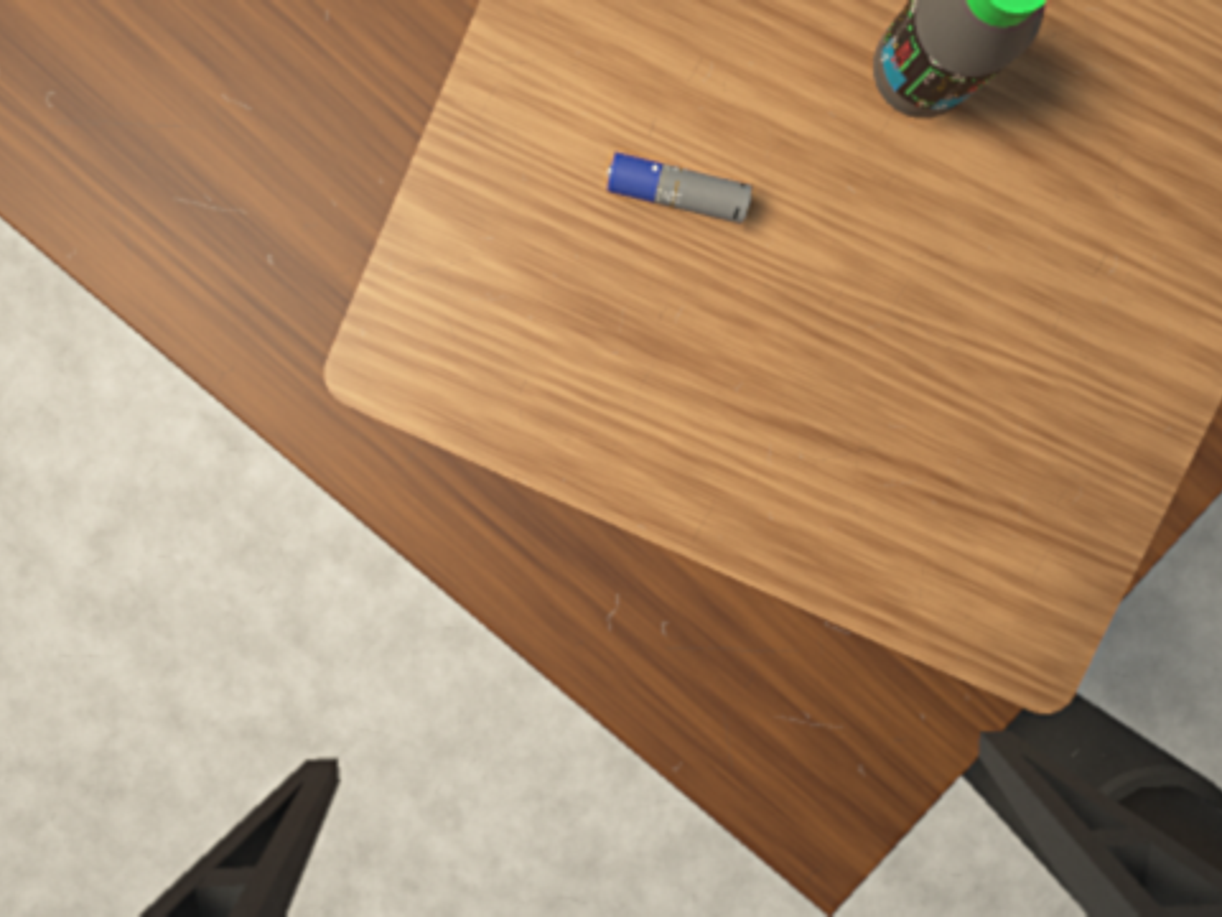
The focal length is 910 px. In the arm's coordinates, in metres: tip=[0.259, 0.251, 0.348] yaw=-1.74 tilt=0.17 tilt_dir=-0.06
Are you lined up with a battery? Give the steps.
Battery: pixel (678, 187)
Where the gripper would land: (626, 505)
Error right in the picture ≈ 0.028 m
Error up in the picture ≈ 0.148 m
Picture right, in the arm's axes = (cos(yaw), sin(yaw)) = (cos(-1.74), sin(-1.74)) = (-0.168, -0.986)
Picture up, in the arm's axes = (-sin(yaw), cos(yaw)) = (0.986, -0.168)
Move = error right × picture right + error up × picture up = 0.028 × (-0.168, -0.986) + 0.148 × (0.986, -0.168) = (0.141, -0.052) m
New position = tip + move = (0.259, 0.251) + (0.141, -0.052) = (0.400, 0.199) m
Length of the move = √(0.141² + (-0.052)²) = 0.150 m
Lined up (within 0.02 m)? 0.150 ≥ 0.02, so no
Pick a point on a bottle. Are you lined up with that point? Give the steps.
Bottle: pixel (950, 49)
Where the gripper would land: (626, 505)
Error right in the picture ≈ 0.132 m
Error up in the picture ≈ 0.187 m
Picture right, in the arm's axes = (cos(yaw), sin(yaw)) = (cos(-1.74), sin(-1.74)) = (-0.168, -0.986)
Picture up, in the arm's axes = (-sin(yaw), cos(yaw)) = (0.986, -0.168)
Move = error right × picture right + error up × picture up = 0.132 × (-0.168, -0.986) + 0.187 × (0.986, -0.168) = (0.162, -0.162) m
New position = tip + move = (0.259, 0.251) + (0.162, -0.162) = (0.421, 0.089) m
Length of the move = √(0.162² + (-0.162)²) = 0.229 m
Lined up (within 0.02 m)? 0.229 ≥ 0.02, so no
